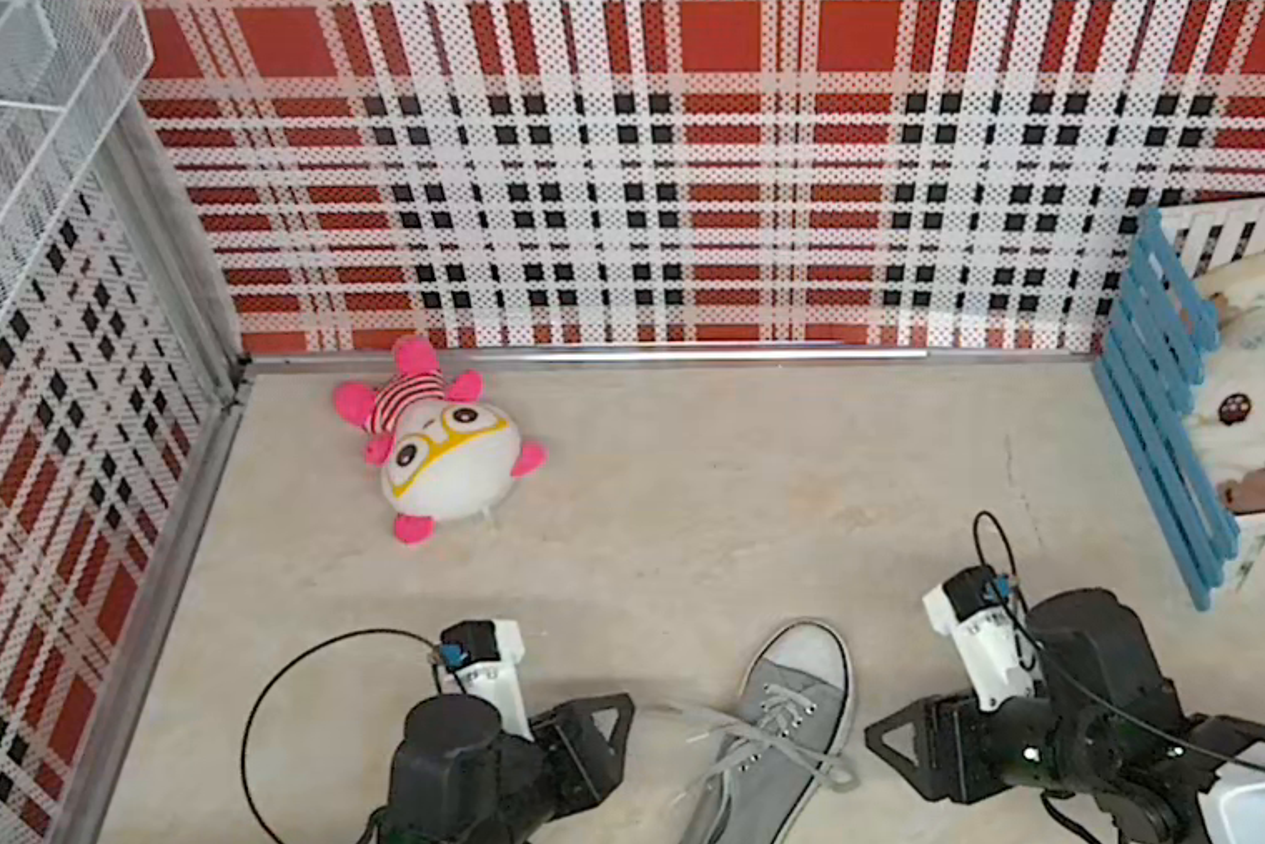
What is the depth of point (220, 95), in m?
1.06
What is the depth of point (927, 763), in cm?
79.2
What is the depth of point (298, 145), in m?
1.11
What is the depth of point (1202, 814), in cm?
63.5
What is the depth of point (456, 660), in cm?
81.0
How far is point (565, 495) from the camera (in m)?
1.14
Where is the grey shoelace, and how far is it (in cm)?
(779, 716), 92.9 cm
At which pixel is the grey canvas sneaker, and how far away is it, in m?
(798, 698), 0.944 m
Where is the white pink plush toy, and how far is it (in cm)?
(440, 448), 106.0 cm
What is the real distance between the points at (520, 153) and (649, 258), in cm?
16.9
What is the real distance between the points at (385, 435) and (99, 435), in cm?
23.8
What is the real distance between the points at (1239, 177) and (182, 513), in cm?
105.2
